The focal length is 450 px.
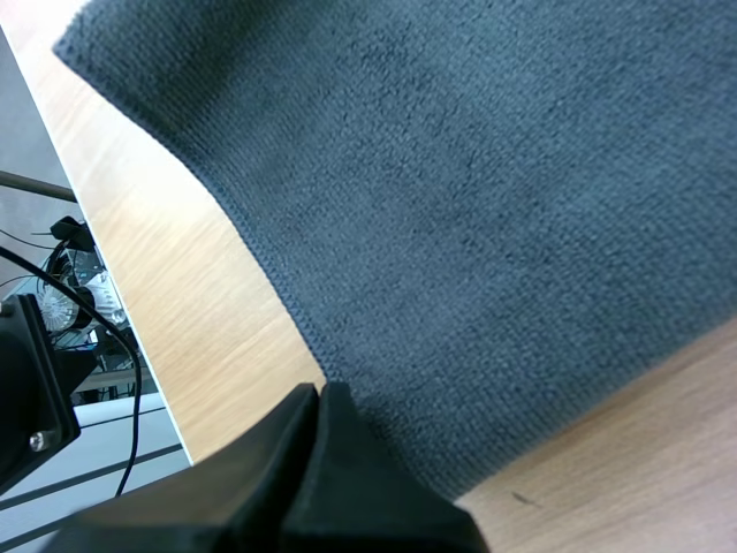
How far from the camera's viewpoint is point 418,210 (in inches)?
4.83

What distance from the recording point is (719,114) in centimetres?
9.7

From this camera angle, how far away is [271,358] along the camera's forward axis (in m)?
0.159

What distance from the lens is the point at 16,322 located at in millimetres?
217

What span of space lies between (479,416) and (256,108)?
0.112m

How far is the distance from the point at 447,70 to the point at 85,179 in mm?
173

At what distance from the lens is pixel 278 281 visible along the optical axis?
0.452 feet

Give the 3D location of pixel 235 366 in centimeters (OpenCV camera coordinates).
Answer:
(-5.1, 3.2, 16.4)

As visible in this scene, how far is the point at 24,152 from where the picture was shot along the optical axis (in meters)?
1.458

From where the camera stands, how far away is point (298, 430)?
0.281 ft

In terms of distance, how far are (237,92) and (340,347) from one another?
8.6cm

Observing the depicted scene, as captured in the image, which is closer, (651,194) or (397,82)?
(651,194)

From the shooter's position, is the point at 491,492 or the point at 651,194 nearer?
the point at 651,194

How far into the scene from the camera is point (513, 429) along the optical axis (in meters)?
0.105

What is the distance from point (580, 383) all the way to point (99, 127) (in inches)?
8.71

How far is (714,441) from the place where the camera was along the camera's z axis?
109mm

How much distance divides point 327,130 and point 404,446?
3.65 inches

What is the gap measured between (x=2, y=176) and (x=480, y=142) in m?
1.061

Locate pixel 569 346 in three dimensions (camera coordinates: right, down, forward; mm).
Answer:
(45, 15, 102)

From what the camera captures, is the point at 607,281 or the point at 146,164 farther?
the point at 146,164

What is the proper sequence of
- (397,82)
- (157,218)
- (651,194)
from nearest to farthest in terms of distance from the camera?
(651,194)
(397,82)
(157,218)

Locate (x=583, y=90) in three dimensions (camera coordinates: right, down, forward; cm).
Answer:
(5.1, -4.6, 10.8)

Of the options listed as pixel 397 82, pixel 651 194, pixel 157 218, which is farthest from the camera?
pixel 157 218
